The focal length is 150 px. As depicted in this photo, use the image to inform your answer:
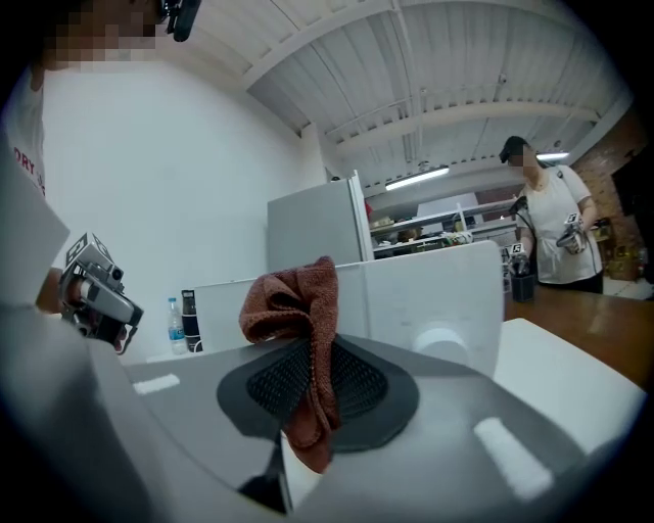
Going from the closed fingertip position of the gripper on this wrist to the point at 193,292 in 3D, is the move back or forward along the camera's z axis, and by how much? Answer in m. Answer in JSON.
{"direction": "forward", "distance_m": 0.393}

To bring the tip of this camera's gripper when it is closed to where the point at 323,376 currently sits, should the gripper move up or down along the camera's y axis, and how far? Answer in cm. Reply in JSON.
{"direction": "down", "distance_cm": 2.4}

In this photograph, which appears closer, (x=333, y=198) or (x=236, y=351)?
(x=236, y=351)

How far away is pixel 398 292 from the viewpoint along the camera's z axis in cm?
10.0

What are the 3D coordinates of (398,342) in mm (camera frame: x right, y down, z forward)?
(52, 60, 97)

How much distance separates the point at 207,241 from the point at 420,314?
86.2cm

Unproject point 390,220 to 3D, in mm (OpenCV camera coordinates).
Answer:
(1371, -815, 3059)

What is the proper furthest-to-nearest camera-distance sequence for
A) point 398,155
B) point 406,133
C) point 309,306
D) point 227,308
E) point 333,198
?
point 398,155
point 406,133
point 333,198
point 227,308
point 309,306

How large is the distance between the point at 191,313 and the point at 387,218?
340.9 cm

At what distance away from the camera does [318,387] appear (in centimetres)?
8.5

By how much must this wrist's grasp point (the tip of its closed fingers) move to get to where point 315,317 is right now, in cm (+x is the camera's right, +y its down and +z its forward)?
(0.0, -1.5, -1.0)

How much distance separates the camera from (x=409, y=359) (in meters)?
0.061

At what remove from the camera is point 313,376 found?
89 mm

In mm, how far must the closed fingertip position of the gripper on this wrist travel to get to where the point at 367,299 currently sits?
44

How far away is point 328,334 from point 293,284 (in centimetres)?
4.2

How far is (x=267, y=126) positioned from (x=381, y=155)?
200.5cm

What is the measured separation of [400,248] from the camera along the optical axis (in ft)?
10.149

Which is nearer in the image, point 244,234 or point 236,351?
point 236,351

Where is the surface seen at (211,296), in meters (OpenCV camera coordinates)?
(-0.202, 0.067, 0.232)

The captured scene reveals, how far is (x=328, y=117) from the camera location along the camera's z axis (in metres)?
1.556

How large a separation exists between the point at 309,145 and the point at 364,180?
182.3 centimetres

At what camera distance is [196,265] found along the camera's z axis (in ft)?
1.928

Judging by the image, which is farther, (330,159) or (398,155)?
(398,155)

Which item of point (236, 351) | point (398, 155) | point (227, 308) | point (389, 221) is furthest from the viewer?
point (389, 221)

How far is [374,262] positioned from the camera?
10.9cm

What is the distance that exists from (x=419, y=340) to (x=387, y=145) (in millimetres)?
2911

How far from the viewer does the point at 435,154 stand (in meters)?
2.213
